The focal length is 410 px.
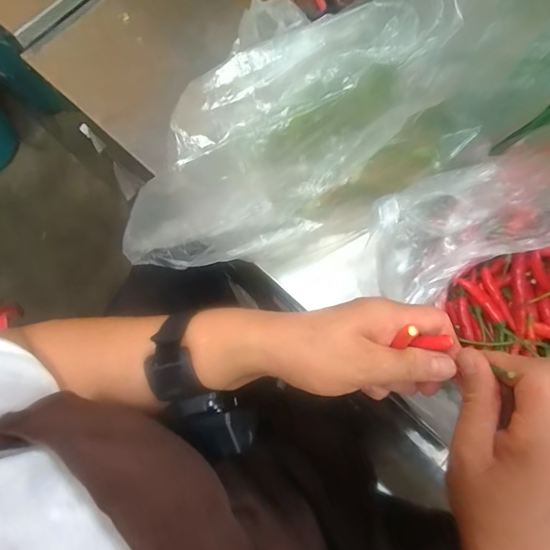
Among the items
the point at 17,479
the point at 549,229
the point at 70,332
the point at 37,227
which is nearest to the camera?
the point at 17,479

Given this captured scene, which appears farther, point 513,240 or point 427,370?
point 513,240

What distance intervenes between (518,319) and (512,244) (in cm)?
6.4

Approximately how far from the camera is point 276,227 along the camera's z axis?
30.8 centimetres

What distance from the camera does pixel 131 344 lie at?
0.964 feet

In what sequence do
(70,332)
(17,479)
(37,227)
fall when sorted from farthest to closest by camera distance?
(37,227) > (70,332) > (17,479)

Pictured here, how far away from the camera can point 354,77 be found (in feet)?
0.71

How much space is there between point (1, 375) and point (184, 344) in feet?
0.36

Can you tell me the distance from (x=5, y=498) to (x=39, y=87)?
1.56 metres

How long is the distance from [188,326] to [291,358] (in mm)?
79

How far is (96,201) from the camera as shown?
4.260ft

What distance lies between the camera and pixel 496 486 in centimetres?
18.9

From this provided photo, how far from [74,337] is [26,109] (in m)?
1.47

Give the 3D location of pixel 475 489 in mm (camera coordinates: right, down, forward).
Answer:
(101, 107, 196)

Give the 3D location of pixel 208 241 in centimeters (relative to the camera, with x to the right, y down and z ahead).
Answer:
(-4.8, -2.4, 30.4)

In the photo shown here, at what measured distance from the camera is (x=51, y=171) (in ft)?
4.61

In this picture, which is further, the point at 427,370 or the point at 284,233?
the point at 284,233

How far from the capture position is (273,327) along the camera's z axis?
25.3 cm

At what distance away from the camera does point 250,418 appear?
0.954ft

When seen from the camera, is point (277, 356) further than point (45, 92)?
No

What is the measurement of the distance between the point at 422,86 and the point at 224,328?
0.19m

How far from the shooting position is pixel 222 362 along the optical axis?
0.26 m

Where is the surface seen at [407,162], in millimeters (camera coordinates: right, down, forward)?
(99, -83, 306)
